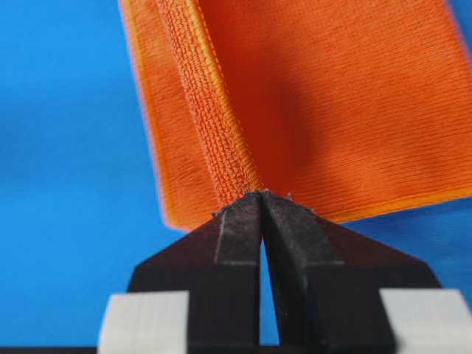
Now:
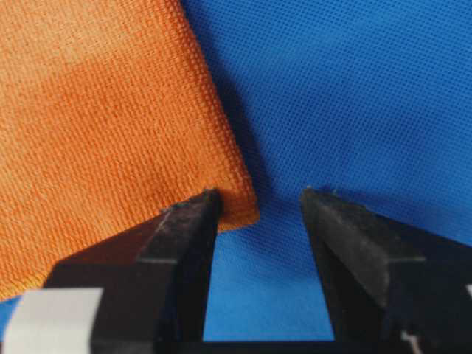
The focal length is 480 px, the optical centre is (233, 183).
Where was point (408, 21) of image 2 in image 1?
out of view
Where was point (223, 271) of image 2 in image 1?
[454, 238]
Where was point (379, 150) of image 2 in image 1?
out of view
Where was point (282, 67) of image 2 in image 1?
out of view
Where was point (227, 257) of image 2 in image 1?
[460, 226]
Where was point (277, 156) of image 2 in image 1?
out of view
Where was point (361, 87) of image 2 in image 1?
out of view
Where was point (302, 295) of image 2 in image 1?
out of view
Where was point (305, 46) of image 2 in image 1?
out of view
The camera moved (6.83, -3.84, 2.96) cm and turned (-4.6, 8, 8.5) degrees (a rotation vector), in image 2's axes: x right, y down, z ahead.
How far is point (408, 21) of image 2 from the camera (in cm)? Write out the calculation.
Match in image 1: out of view, so can't triangulate
Depth by eye ≈ 16.8 cm
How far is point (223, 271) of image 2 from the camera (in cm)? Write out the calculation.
Match in image 1: (454, 238)
Lens distortion: small
Corrected for the turn = (454, 238) rotated by (4.6, -8, -8.5) degrees = (379, 171)
Shift in x = 379 − 223 = 156 px
Pixels from centre = 379 − 233 = 146 px
Depth = (focal length × move right − pixels from centre × move ahead) / shift = (480 × 6.83 − 146 × 2.96) / 156 = (3278.4 − 432.16) / 156 = 2846.24 / 156 = 18.2 cm
